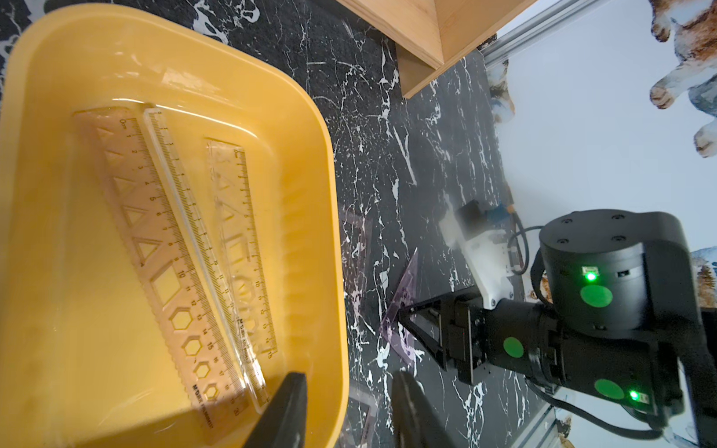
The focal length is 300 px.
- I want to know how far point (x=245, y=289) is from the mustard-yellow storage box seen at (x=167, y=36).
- Approximately 6 inches
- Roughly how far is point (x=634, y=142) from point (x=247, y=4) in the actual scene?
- Approximately 26 inches
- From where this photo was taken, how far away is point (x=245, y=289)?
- Approximately 9 inches
